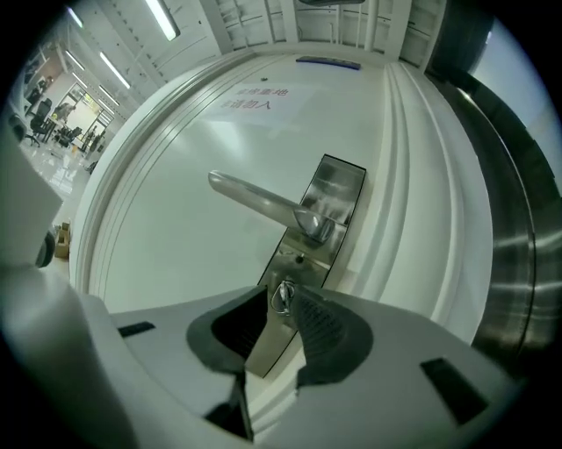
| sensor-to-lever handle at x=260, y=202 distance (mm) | 115 |
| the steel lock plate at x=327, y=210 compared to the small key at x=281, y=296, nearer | small key |
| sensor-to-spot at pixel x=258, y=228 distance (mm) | 176 |
